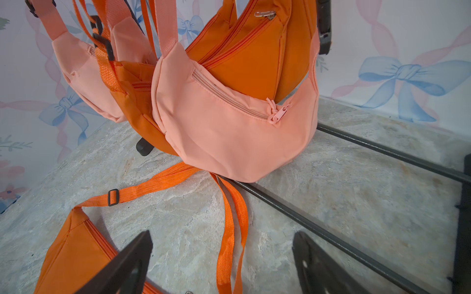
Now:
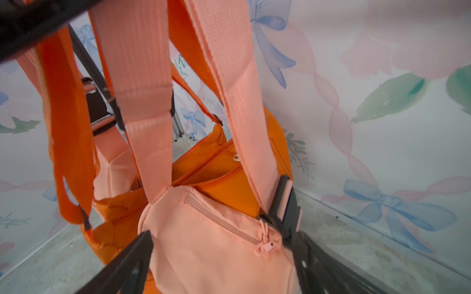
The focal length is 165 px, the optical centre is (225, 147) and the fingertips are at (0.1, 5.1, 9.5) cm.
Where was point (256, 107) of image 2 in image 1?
out of view
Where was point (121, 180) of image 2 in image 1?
[129, 54]
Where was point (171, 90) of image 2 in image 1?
out of view
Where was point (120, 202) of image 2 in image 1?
[134, 69]
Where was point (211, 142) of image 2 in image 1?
[222, 23]
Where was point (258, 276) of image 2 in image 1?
[275, 140]
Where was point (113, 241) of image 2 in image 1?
[136, 103]
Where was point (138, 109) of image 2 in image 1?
out of view
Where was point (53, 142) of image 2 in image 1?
out of view
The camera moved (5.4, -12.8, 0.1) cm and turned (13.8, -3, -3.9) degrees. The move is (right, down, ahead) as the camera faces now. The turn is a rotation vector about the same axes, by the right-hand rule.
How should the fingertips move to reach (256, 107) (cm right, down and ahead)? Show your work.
Match in image 1: out of view, so can't triangulate
Depth ≈ 11.3 cm
Right of the camera ≈ 2.2 cm
Down from the camera ≈ -2.6 cm
Offset = (right, down, depth) - fingertips = (2.2, -2.6, 11.3) - (0.1, 5.1, 9.5) = (2.1, -7.7, 1.8) cm
If I closed now, would that point be between the fingertips? no
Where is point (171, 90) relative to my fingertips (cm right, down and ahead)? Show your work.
Match in image 1: out of view, so can't triangulate
Depth ≈ 13.0 cm
Right of the camera ≈ -4.3 cm
Down from the camera ≈ -4.2 cm
Offset = (right, down, depth) - fingertips = (-4.3, -4.2, 13.0) - (0.1, 5.1, 9.5) = (-4.4, -9.3, 3.5) cm
If I closed now, would that point be between the fingertips? no
